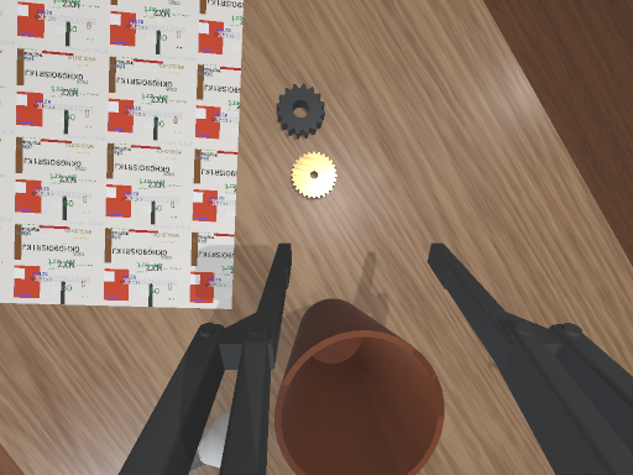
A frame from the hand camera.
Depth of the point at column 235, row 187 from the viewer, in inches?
8.7 in.
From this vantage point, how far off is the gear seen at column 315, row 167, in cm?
Close to 21.5 cm.
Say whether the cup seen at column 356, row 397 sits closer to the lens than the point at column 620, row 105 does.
Yes
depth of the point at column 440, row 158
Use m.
Depth: 0.232 m.
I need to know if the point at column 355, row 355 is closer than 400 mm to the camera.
Yes
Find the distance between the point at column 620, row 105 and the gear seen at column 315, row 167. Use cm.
Best guess: 138.1 cm.
